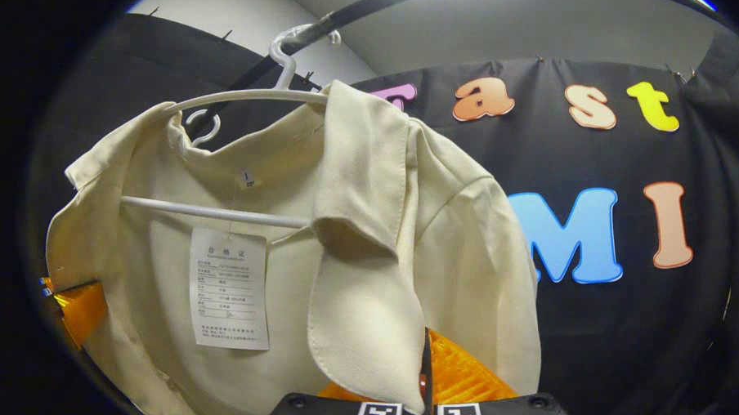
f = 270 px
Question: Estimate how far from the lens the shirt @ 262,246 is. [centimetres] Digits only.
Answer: 16.8

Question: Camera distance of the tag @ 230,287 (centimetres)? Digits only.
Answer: 15.1

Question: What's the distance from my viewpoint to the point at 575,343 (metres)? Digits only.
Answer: 0.423

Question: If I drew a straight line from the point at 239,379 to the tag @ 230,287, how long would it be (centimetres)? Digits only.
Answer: 8.2

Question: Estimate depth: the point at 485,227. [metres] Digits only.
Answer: 0.147

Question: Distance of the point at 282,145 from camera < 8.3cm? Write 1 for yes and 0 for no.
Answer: 0

